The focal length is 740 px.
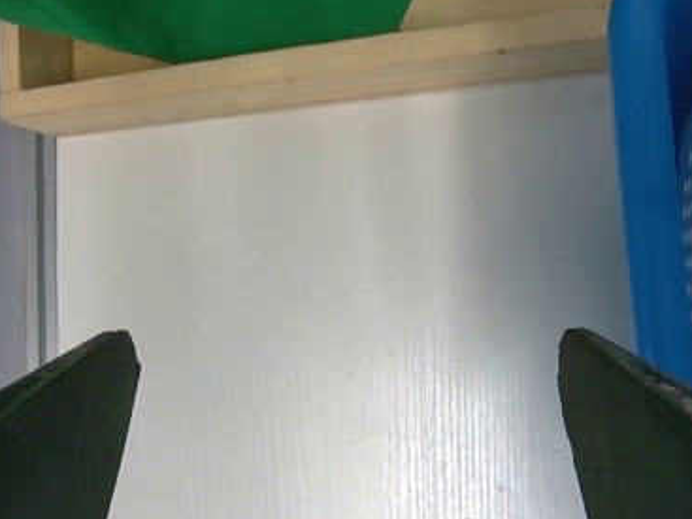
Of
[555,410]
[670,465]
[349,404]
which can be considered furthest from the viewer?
[349,404]

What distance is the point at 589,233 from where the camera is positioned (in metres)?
0.36

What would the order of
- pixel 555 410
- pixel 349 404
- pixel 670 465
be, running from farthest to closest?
1. pixel 349 404
2. pixel 555 410
3. pixel 670 465

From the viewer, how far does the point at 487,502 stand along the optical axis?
0.37 meters

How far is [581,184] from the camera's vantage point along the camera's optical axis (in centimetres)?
36.7

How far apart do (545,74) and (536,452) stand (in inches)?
7.44

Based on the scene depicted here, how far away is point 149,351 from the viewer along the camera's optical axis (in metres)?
0.43

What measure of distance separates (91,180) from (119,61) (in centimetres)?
7.3

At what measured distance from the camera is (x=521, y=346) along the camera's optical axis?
372 millimetres

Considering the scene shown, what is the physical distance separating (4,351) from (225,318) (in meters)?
0.17

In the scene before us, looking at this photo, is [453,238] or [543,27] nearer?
[543,27]

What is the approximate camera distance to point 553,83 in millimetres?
372

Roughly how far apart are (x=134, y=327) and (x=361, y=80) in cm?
19.8

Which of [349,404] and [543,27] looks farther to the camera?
[349,404]

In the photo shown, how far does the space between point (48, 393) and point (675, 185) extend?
0.673ft

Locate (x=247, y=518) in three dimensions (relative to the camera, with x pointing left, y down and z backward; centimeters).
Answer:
(5.4, 14.3, -41.0)

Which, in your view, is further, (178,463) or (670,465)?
(178,463)

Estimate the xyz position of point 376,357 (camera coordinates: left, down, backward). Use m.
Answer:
(-0.016, 0.052, -0.393)

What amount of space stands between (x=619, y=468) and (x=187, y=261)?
1.118 feet

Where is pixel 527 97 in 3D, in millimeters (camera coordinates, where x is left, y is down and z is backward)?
(-93, -83, -376)

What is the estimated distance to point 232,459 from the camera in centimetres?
41.4

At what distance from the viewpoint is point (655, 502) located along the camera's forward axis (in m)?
0.10

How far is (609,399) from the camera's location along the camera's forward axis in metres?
0.12
